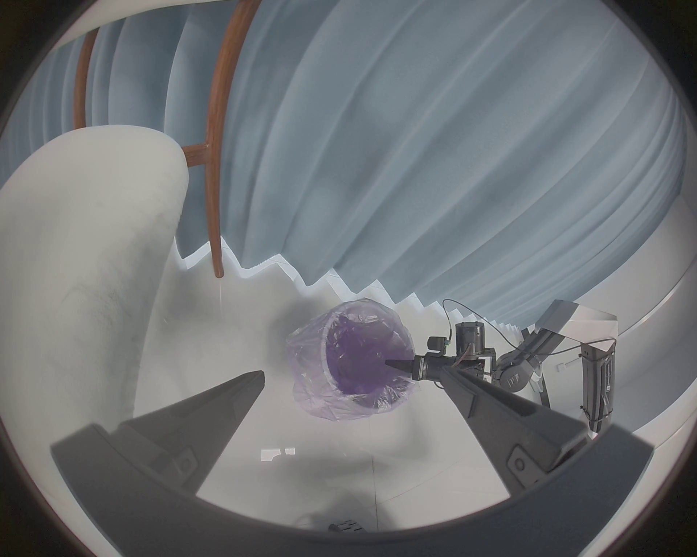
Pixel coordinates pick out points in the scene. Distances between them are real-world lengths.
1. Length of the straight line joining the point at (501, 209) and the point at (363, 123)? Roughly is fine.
about 431 mm
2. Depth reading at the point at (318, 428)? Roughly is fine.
about 416 mm
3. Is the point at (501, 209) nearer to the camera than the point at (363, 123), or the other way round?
the point at (363, 123)
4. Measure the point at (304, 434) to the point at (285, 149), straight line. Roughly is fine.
about 644 mm
